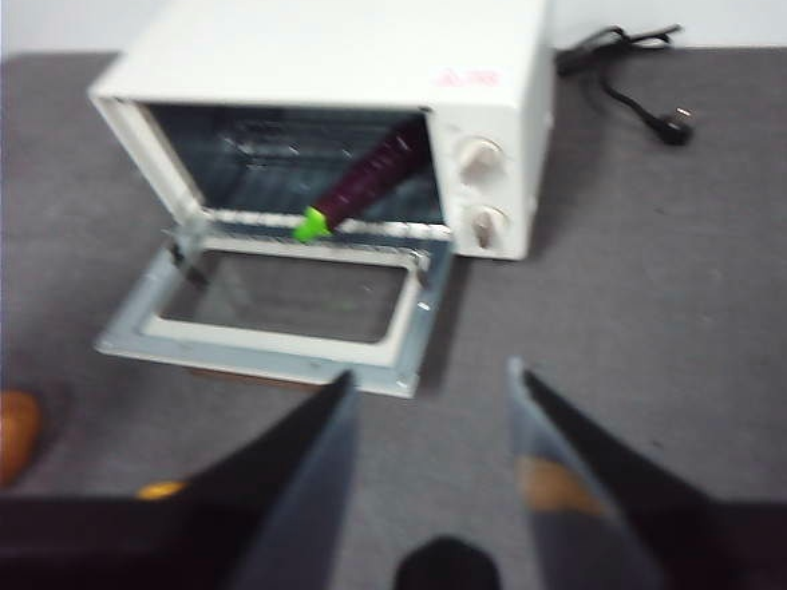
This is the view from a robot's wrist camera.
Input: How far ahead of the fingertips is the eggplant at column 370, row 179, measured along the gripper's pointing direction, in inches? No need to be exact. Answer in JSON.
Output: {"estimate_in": 16}
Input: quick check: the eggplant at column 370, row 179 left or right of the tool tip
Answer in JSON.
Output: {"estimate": "left"}
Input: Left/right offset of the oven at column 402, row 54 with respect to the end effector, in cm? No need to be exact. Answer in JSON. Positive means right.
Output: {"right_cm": -3}
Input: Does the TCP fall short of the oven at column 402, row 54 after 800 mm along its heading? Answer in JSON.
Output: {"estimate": false}
